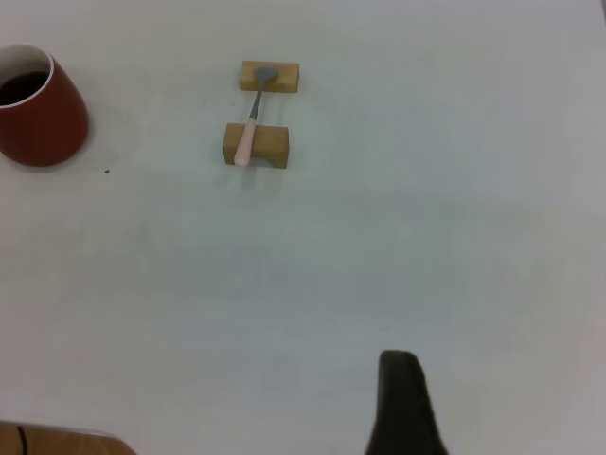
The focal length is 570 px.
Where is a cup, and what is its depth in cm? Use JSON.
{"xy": [38, 118], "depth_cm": 52.0}
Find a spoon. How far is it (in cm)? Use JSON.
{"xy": [250, 124], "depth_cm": 55.5}
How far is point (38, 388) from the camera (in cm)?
46.1
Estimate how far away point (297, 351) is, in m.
0.48
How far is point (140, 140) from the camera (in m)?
0.58
